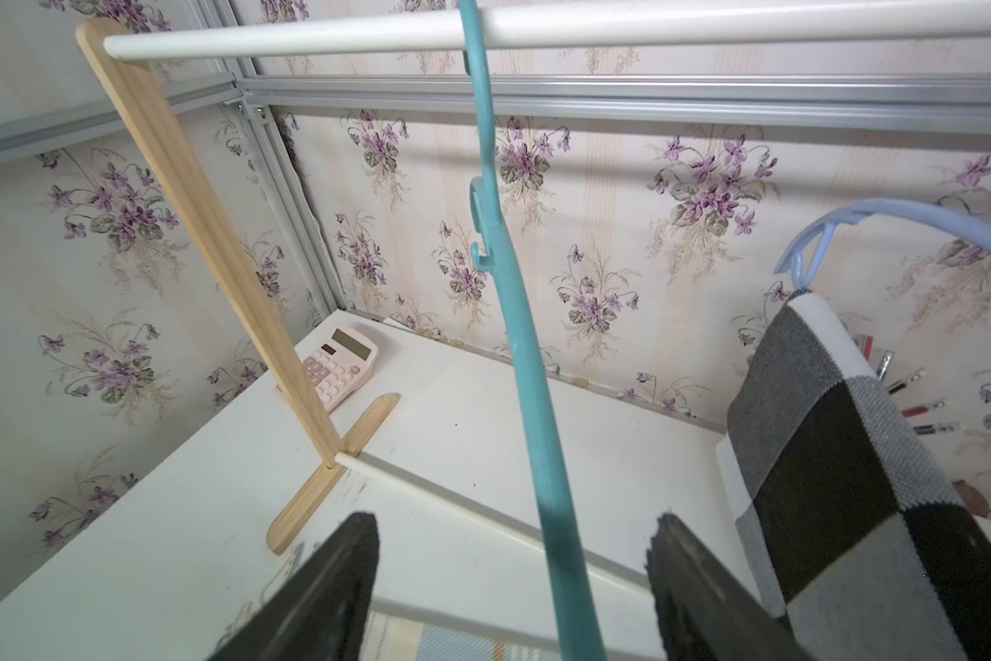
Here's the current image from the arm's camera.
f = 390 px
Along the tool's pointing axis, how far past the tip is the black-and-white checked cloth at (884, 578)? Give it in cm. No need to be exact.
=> 6 cm
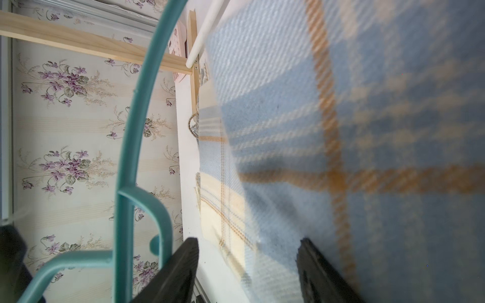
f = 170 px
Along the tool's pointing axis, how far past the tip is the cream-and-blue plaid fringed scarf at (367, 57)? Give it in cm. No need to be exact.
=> 1 cm
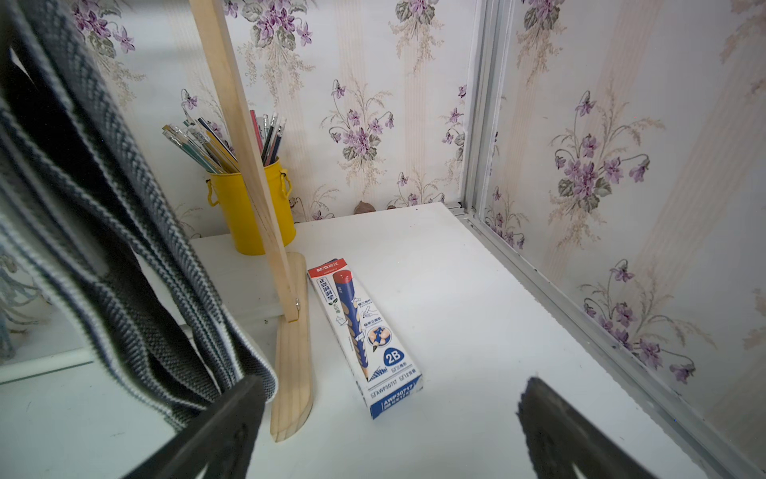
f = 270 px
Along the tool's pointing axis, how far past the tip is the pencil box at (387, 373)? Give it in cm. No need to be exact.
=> 9 cm
